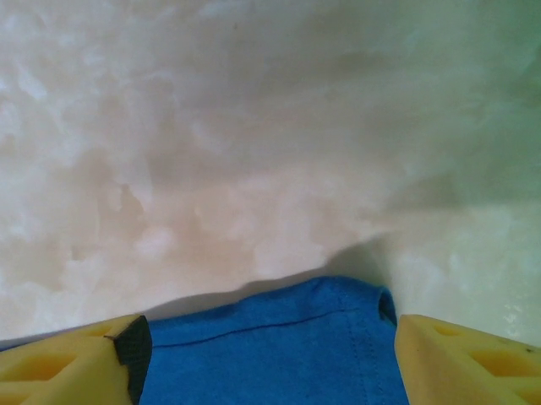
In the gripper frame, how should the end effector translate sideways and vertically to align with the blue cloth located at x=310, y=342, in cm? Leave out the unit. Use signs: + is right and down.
1.6, 3.5
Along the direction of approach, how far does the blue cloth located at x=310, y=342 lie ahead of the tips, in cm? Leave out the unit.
2.7
